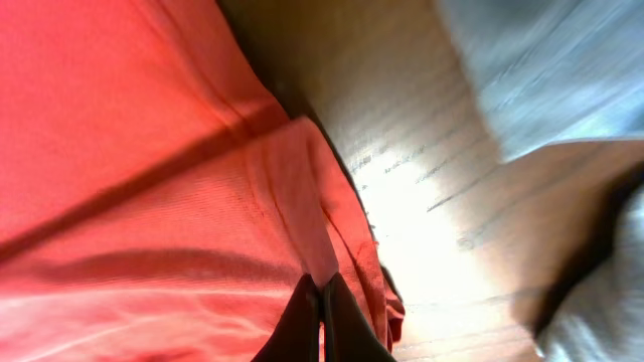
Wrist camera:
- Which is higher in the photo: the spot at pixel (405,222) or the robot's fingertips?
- The spot at pixel (405,222) is higher in the photo.
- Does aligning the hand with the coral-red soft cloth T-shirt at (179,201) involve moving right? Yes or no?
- No
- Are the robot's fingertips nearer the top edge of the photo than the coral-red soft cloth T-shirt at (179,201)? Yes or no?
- No.
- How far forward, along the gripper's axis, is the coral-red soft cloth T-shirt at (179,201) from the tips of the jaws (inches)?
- About 1.2 in, forward only.
